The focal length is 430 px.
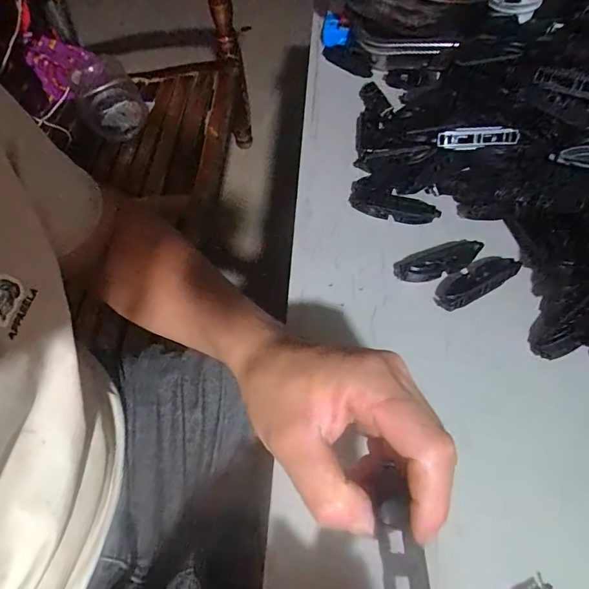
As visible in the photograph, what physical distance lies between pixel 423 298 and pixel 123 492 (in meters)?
0.303

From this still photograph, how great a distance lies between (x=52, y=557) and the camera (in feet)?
0.936

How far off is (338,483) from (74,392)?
0.216 meters

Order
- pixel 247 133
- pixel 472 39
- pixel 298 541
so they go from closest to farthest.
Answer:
pixel 298 541 → pixel 472 39 → pixel 247 133

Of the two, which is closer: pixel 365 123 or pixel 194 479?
pixel 194 479

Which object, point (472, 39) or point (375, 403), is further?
point (472, 39)

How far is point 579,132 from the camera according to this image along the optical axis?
15.32 inches

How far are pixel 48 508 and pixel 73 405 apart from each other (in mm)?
67

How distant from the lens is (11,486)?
0.284 m

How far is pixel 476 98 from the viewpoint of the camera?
17.90 inches

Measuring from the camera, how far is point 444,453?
0.187 m

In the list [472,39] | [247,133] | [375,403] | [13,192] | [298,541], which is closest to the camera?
[375,403]

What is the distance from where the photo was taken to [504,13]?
50.7 cm

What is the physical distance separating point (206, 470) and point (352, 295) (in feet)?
0.690

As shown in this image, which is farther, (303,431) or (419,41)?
(419,41)

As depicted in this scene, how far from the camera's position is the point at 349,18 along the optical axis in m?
0.579

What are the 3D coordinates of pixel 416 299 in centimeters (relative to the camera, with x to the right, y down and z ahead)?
(10.6, 0.5, 37.9)

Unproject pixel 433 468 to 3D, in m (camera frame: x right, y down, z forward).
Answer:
(0.059, 0.074, 0.185)

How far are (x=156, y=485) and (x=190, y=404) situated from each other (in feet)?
0.249

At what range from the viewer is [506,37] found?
1.553 ft

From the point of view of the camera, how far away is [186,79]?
104.5 cm

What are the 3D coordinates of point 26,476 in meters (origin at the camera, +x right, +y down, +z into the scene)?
(-0.179, 0.121, 0.289)

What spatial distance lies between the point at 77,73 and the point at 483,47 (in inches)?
32.57
